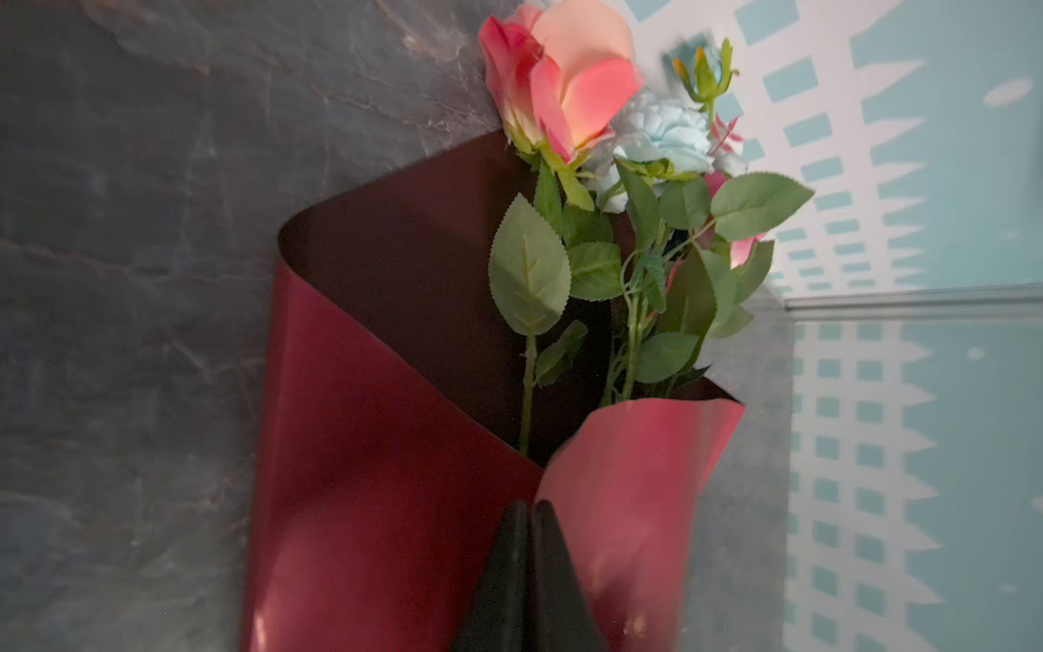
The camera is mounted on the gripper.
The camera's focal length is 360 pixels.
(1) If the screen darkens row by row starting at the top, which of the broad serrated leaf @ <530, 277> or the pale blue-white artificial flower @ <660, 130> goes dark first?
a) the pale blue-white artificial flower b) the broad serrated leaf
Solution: a
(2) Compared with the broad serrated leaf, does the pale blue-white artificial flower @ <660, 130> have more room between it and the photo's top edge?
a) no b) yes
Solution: a
